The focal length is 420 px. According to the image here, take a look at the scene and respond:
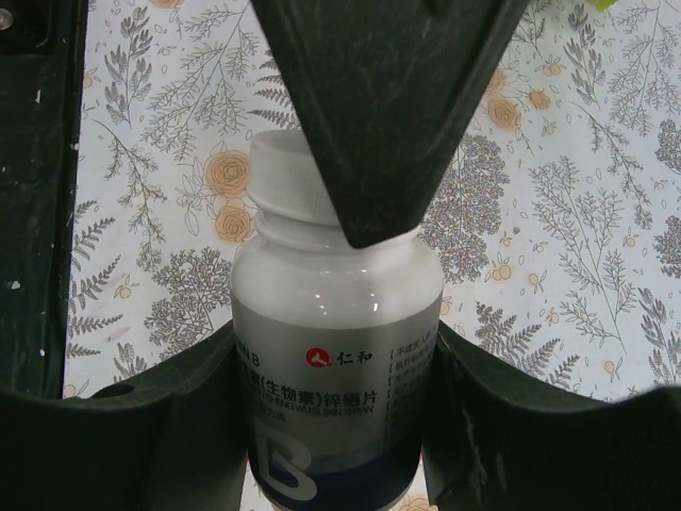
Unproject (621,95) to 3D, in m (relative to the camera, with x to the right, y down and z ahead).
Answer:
(0.259, -0.152, 0.381)

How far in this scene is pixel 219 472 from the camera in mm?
93

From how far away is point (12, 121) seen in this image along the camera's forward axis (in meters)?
0.316

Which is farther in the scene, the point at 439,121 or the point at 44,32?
the point at 44,32

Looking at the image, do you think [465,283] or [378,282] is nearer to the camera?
[378,282]

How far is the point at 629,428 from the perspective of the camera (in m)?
0.040

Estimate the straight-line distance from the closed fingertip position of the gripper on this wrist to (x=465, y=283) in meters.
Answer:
0.200

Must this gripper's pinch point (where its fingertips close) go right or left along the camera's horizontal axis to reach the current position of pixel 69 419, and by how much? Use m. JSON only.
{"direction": "left", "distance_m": 0.028}

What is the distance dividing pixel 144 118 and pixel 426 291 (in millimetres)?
317

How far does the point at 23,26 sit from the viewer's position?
0.331 meters

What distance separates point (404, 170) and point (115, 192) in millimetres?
303

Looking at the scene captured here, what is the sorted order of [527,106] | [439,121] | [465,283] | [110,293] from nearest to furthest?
[439,121] < [110,293] < [465,283] < [527,106]

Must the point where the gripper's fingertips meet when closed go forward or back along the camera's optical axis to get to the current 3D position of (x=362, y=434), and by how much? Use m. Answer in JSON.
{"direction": "back", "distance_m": 0.059}

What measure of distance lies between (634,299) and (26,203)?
18.76 inches

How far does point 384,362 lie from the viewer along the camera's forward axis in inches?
3.30

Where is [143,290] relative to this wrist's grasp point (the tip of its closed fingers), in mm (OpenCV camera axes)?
(-140, 2, 147)

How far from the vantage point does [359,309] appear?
7.8cm

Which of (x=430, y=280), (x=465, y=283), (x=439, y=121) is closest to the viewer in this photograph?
(x=439, y=121)

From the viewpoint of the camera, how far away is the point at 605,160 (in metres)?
0.363

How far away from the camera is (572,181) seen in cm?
35.5

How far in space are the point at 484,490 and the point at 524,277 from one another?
0.285m

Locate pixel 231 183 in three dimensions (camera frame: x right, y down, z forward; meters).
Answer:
(-0.084, -0.059, 0.321)

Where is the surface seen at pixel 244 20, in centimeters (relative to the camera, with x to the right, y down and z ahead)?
(-8.3, -20.5, 35.5)

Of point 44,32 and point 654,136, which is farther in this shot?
point 654,136

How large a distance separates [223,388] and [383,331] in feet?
0.136

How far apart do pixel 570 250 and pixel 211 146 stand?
0.301m

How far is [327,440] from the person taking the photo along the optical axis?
0.091 m
